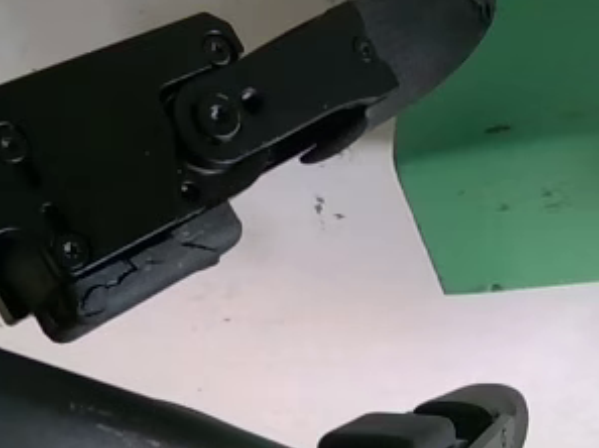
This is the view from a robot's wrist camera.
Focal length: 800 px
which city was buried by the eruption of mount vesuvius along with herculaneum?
pompeii was buried in that eruption in 79 ad.
How far away from the viewer does pixel (513, 235) sit, in cm?
14.9
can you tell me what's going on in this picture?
black robotic gripper parts are seen up close over a pale, marked surface, with a flat-looking green thing on the right.
From where this photo was taken, how far away is pixel (575, 426), in cm?
33.2
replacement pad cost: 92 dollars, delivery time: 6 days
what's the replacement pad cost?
the replacement pad costs 92 dollars.
Pixel (218, 360) further away than the spot located at (547, 138)? Return a boolean.
true
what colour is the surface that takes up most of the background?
it's a whitish colour with a few dark marks.
Identify whichever of pixel (333, 200) and pixel (188, 338) lies farther from the camera.
pixel (188, 338)
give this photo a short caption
black robot gripper over a pale surface
